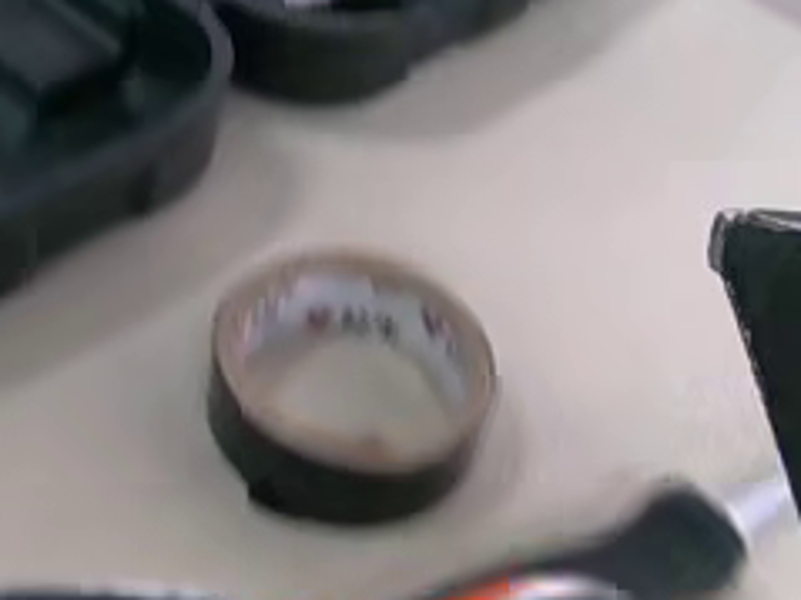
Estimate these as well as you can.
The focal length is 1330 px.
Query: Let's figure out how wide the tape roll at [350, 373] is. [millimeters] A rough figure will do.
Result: I'd put it at 48 mm.
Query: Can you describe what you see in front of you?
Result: A roll of dark tape lies on a pale, plain surface. Black molded objects that look like trays or case parts sit at the upper left, and a dark object juts in from the right edge. Along the bottom is a blurry black item with a bit of orange-red near it.
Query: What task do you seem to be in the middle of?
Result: Possibly reaching for the tape roll, though it's unclear
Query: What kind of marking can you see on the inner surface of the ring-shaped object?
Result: Blurry dark and reddish printing on white
